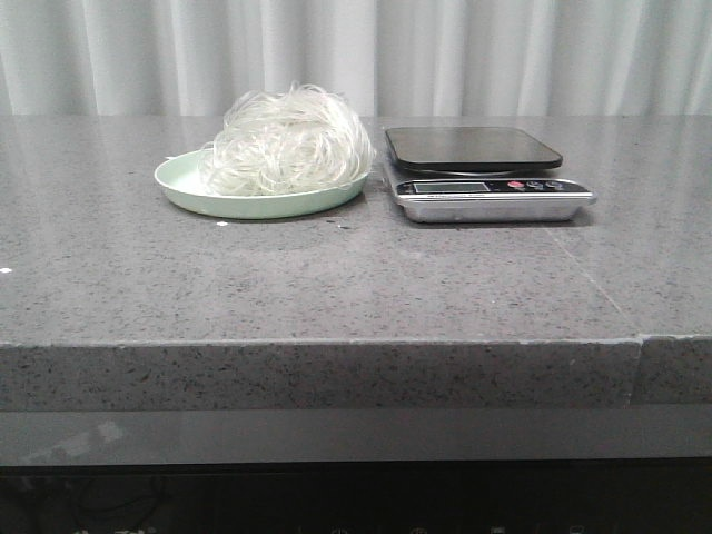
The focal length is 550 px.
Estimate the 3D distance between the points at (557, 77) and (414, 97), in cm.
23.8
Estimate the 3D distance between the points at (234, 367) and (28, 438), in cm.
13.4
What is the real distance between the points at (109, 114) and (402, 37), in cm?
47.7
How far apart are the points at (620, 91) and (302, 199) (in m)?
0.653
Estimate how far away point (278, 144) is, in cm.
41.2
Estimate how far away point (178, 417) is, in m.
0.297
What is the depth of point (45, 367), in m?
0.262
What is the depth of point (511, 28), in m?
0.860
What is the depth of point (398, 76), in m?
0.902
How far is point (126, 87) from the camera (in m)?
0.846
